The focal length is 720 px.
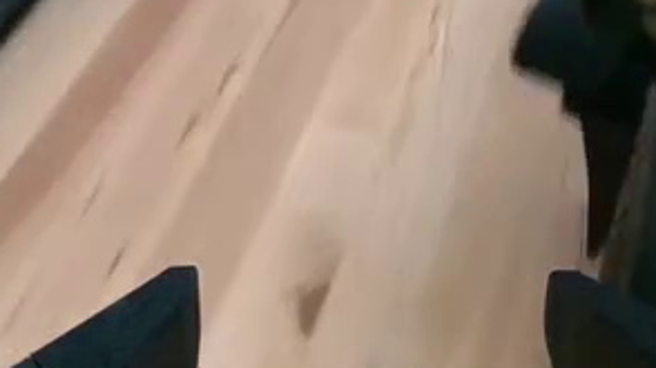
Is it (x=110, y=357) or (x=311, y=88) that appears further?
(x=311, y=88)

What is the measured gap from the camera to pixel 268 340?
0.331 m

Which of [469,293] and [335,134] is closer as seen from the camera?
[469,293]

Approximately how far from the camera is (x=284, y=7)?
0.450 m

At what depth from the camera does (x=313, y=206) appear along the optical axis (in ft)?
1.222

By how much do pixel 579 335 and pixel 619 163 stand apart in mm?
195

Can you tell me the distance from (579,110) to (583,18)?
33 mm

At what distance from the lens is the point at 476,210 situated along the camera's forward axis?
14.94 inches

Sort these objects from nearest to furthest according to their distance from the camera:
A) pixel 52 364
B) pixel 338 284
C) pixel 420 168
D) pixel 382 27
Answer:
pixel 52 364, pixel 338 284, pixel 420 168, pixel 382 27

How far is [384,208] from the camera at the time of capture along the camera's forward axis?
37.5 cm

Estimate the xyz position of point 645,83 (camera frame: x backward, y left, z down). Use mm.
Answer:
(-251, -110, -35)

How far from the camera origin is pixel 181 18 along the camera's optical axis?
0.437 metres

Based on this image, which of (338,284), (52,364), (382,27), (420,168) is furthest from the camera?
(382,27)

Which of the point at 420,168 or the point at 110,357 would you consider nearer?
the point at 110,357

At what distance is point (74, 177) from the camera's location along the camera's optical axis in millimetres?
369

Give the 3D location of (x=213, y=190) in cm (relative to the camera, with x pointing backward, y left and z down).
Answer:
(-37.2, 5.9, 0.3)

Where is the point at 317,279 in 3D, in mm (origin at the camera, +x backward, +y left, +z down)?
(-349, 5, 46)

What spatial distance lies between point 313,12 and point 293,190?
0.435 feet

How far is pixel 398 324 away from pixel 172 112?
0.169 metres

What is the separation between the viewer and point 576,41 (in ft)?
0.823

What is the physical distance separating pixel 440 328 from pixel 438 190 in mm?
78

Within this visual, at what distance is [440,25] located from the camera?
453mm

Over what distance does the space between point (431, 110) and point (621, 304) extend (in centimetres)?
32.7
